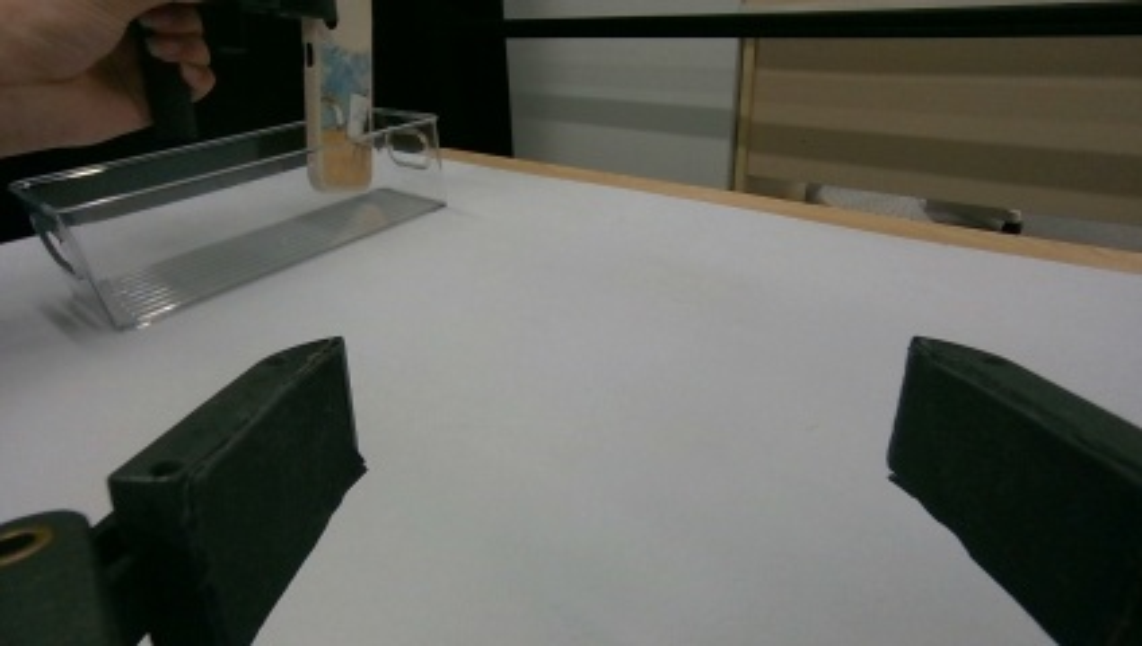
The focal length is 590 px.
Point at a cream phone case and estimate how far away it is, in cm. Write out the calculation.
Position in the image: (338, 47)
Edge pixels: (305, 95), (370, 95)
Size in pixels = 370 − 305 = 65 px
Physical size ≈ 4.7 cm
Distance = focal length × physical size / size in pixels = 590 × 4.7 / 65 = 42.7 cm
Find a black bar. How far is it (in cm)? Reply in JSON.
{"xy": [620, 28], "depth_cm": 121.6}
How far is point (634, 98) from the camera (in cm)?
159.0
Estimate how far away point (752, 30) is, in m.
1.068
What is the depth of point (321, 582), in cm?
18.5
